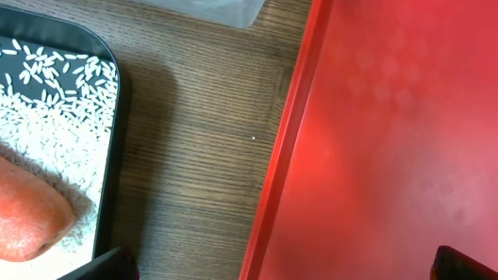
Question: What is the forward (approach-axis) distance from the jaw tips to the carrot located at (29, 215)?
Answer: Roughly 0.048 meters

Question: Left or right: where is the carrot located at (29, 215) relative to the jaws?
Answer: Left

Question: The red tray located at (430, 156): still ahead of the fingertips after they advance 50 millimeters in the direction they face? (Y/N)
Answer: Y

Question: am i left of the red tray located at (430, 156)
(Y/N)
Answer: Y

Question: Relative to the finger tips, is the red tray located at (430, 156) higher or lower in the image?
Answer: Higher

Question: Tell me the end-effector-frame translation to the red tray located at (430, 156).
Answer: 0.103 meters to the right; 0.025 meters down; 0.123 meters forward

